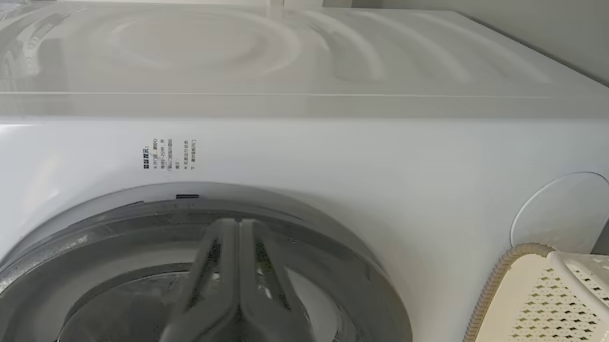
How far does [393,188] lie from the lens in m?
0.475

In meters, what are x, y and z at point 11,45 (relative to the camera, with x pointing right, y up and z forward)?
(-0.305, 0.132, 0.466)

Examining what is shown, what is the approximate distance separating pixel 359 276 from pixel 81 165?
10.50 inches

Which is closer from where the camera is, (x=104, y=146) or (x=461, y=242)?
(x=104, y=146)

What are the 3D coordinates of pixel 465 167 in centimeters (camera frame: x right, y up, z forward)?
(14.4, 0.4, 47.7)

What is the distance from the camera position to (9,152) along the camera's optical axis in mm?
369

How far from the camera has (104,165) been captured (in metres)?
0.400

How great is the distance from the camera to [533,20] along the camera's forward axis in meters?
0.660

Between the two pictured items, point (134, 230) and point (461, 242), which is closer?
point (134, 230)

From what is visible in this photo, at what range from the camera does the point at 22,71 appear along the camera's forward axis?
0.418 m

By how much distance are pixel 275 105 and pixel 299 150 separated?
44 mm

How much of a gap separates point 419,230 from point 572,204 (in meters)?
0.148

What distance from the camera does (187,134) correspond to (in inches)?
15.63

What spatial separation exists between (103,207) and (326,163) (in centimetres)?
19.7

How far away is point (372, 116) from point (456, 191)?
0.408 feet

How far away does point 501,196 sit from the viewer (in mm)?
507

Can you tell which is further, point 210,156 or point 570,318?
point 570,318

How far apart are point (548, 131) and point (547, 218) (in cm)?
9.8

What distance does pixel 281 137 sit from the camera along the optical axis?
41.8cm

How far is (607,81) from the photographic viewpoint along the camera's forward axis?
1.839 ft

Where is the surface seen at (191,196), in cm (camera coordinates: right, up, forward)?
(-9.9, -2.2, 42.0)
